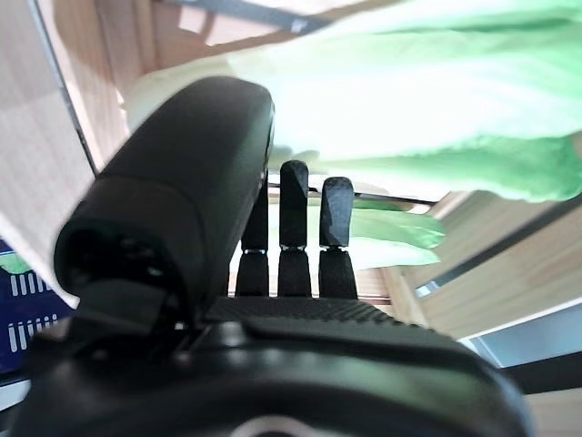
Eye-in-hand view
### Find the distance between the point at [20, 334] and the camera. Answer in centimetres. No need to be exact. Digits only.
56

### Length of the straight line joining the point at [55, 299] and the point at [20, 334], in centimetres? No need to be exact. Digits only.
9

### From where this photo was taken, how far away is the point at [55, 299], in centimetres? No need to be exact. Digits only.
62

